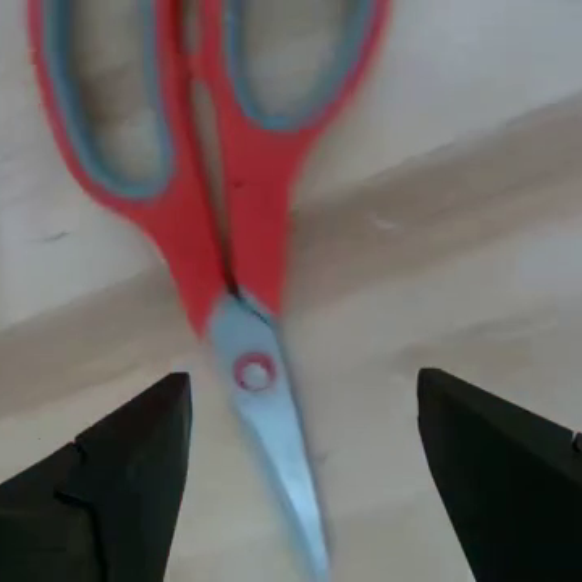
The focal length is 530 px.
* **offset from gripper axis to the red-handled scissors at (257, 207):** Left by 9 mm and up by 34 mm.
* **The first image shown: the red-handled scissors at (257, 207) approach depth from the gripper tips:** 21 mm.
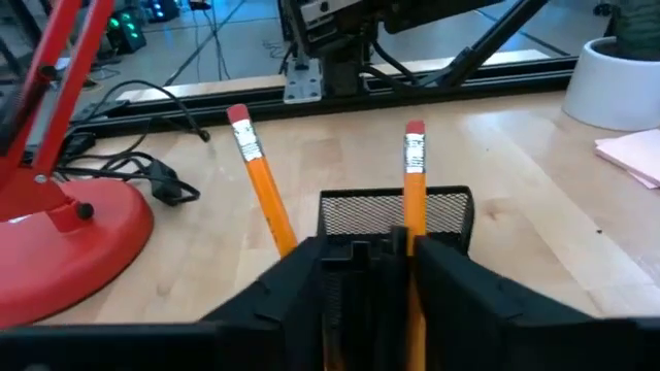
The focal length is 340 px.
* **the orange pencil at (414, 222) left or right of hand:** Right.
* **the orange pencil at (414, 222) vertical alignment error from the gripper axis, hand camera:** Up by 7 mm.
